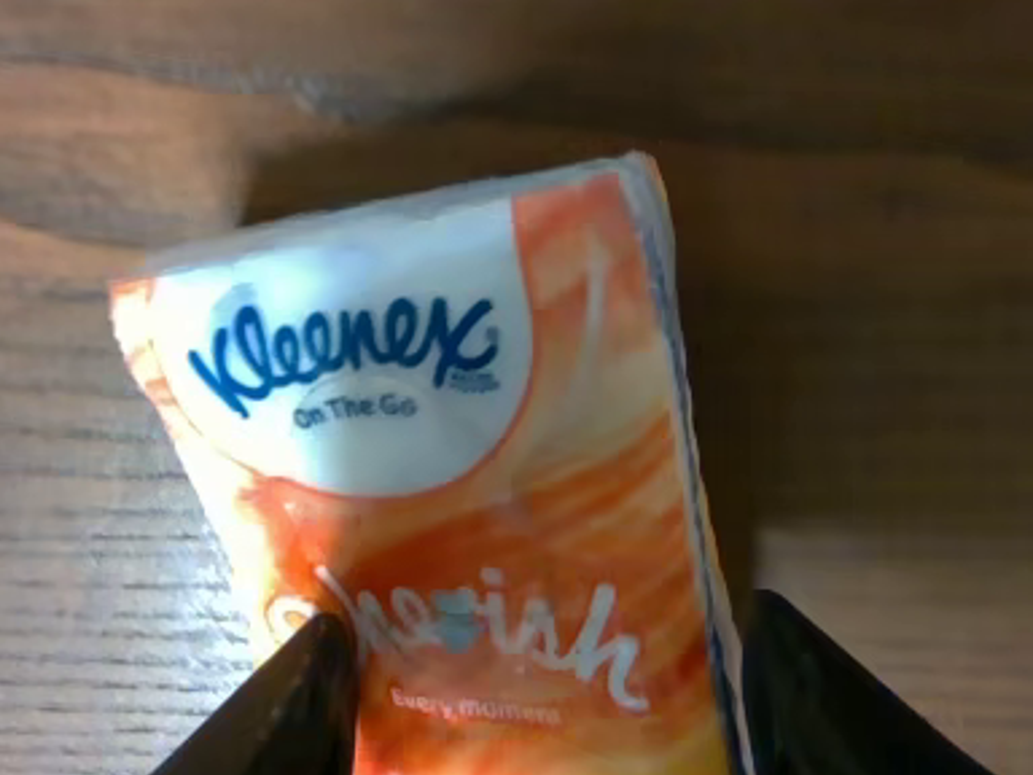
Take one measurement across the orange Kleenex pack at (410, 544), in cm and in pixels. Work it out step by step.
Physical span ≈ 4.9 cm
Opposite edges: (233, 573), (703, 498)
Apparent span = √((703 − 233)² + (573 − 498)²) = 476 px
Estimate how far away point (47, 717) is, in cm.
12.4
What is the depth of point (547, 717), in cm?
9.0
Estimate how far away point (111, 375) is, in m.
0.112
